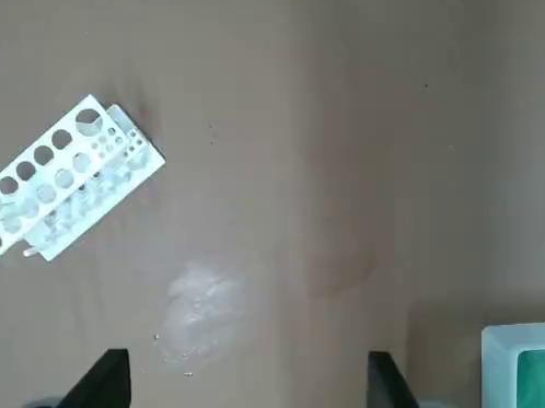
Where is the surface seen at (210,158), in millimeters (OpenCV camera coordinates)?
(-85, -62, 584)

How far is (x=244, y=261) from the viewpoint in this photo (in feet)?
1.974

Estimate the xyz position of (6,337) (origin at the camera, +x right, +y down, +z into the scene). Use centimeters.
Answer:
(-39.0, 19.6, 60.9)

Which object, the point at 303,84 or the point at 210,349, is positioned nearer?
the point at 303,84

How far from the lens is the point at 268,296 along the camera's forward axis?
0.608 metres

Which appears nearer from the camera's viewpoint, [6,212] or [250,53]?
[6,212]

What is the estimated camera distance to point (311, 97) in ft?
1.892

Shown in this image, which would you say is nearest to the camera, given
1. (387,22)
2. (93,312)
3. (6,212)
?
(6,212)

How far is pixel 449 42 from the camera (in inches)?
22.48

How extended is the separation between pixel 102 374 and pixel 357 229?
1.667 feet

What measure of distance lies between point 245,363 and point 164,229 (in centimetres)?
23.2

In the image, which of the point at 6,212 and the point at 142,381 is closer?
the point at 6,212

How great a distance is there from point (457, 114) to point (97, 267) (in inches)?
21.45

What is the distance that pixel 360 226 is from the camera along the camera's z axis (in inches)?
23.56

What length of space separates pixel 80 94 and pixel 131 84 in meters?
0.070

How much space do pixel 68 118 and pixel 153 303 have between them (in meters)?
0.277

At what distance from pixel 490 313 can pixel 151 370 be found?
50.9cm

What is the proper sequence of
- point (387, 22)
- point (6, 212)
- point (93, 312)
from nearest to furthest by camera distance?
point (6, 212) → point (387, 22) → point (93, 312)

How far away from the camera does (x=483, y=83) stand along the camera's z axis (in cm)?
57.8

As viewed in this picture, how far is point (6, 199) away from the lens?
1.605 feet

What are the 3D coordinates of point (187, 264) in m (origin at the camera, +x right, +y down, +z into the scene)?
(-0.121, 0.086, 0.601)

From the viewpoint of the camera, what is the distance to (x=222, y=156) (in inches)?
22.99

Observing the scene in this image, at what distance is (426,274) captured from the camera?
0.608 meters
